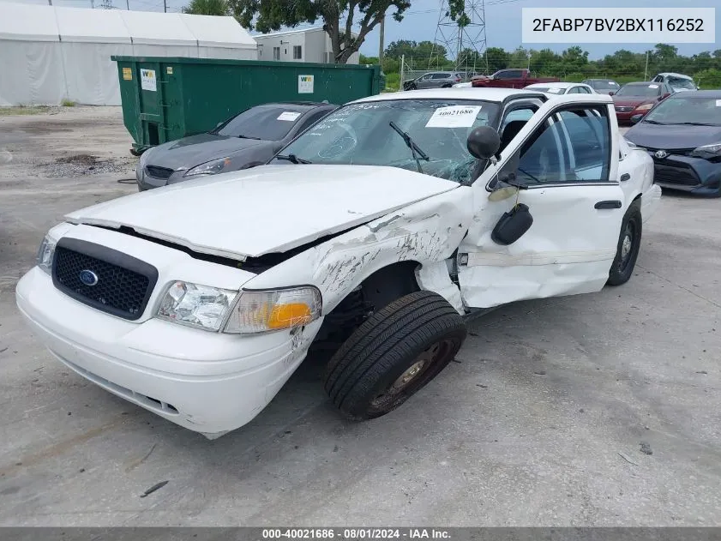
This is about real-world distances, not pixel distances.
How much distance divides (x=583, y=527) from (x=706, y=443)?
3.37 ft

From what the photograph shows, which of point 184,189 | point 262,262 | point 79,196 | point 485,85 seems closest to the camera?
point 262,262

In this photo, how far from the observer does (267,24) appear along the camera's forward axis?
30829mm

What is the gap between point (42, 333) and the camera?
2754 mm

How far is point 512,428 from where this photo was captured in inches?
121

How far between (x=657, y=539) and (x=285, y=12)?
1158 inches

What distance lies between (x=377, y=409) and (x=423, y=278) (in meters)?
0.72

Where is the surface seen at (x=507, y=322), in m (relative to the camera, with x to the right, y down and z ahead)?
(1.07, 0.38, 4.39)

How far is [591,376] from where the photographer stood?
12.0ft

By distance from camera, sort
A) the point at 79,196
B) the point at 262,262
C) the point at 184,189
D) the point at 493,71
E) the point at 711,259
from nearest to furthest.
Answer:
the point at 262,262 < the point at 184,189 < the point at 711,259 < the point at 79,196 < the point at 493,71

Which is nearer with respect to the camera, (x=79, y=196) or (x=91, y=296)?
(x=91, y=296)

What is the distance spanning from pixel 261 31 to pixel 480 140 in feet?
112

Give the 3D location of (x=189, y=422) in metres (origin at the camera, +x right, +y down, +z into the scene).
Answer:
(-0.69, 0.61, 2.43)

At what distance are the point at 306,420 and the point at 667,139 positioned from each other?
8443 mm

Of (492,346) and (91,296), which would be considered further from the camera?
(492,346)

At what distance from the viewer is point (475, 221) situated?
3359mm

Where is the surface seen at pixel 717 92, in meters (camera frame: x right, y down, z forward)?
(6.10, -3.05, 10.30)

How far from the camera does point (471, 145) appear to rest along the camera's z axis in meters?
3.19

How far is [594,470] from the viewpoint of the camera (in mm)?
2754

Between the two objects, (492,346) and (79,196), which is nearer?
(492,346)

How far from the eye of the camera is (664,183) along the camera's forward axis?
30.8 ft

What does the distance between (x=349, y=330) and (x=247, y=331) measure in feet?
2.94

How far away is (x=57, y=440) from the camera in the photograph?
9.44 ft
